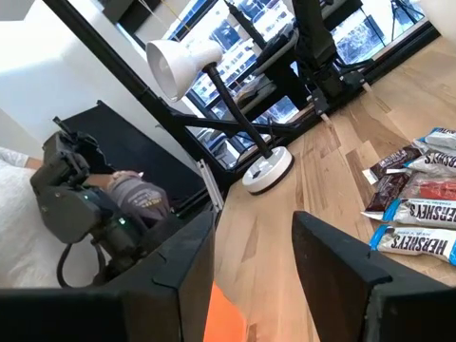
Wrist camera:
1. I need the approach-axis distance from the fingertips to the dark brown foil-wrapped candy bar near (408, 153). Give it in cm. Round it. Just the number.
27
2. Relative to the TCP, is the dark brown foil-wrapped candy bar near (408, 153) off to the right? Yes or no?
Yes
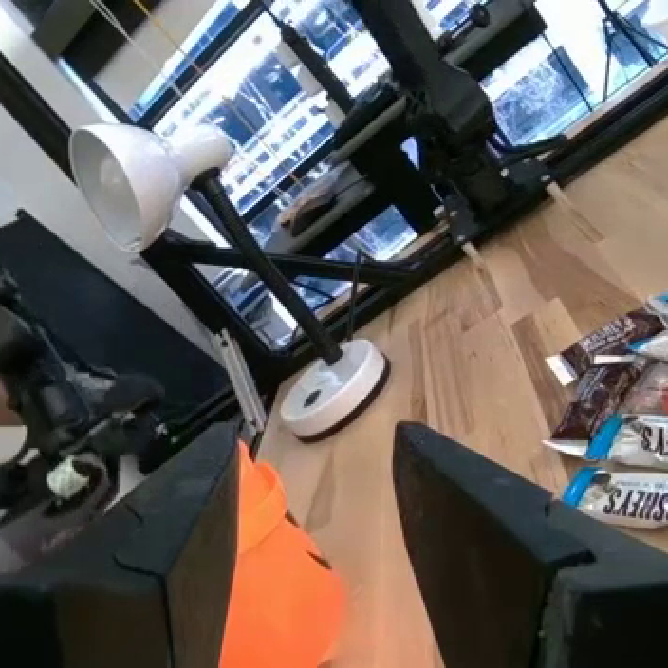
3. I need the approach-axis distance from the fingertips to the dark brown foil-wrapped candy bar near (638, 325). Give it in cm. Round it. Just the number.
26
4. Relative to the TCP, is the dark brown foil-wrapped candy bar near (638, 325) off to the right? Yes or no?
Yes
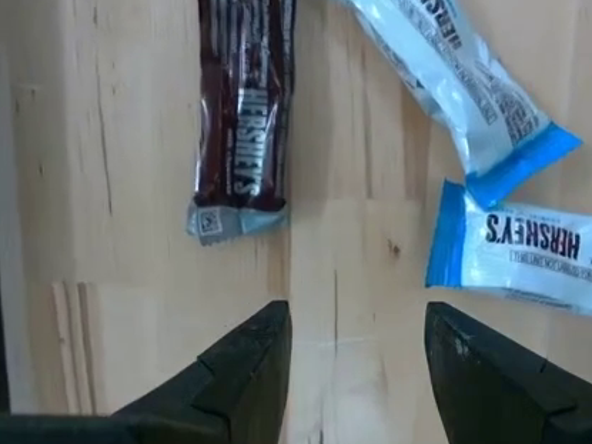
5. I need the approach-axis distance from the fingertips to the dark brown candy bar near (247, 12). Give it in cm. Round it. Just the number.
5
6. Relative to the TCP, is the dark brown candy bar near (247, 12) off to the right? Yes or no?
No
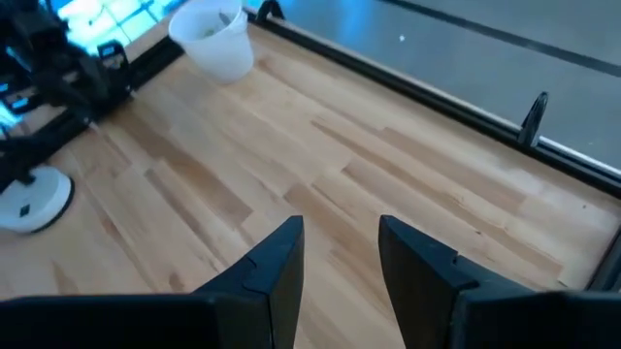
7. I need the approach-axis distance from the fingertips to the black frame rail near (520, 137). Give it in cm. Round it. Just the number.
34
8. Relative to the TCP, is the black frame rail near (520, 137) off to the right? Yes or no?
Yes
